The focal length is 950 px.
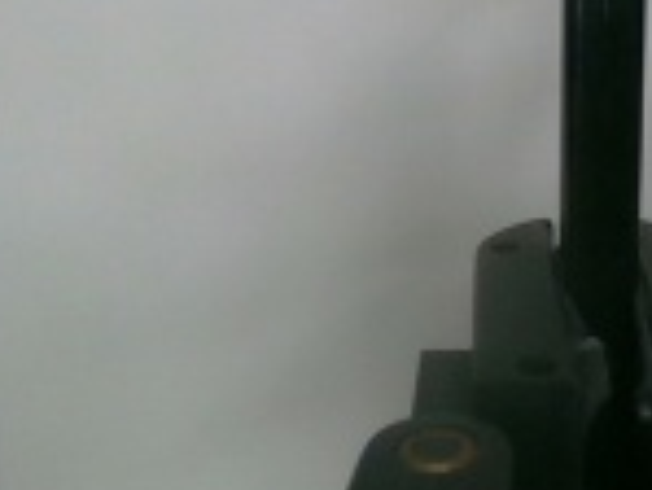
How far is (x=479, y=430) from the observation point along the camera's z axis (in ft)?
0.245

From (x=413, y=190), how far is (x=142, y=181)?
0.047m

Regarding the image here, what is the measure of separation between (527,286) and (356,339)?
8.6 centimetres

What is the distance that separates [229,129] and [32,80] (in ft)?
0.110

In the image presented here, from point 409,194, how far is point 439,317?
0.024 meters

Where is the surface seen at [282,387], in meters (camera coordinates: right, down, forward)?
(-0.007, 0.026, 0.180)

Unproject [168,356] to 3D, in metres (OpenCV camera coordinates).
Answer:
(-0.028, 0.020, 0.181)

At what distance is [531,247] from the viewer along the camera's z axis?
0.354 feet

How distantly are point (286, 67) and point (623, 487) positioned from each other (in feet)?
0.333

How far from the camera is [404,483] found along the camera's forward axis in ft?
0.228

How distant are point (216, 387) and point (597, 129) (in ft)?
0.367

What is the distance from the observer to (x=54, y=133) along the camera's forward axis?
17.3 centimetres

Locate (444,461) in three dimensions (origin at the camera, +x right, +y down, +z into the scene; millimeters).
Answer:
(9, 16, 71)

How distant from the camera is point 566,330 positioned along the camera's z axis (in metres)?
0.085

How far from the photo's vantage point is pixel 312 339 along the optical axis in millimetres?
177

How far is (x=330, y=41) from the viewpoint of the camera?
16.4 cm

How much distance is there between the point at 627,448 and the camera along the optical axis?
3.41 inches

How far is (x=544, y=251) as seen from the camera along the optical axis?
10.4 cm
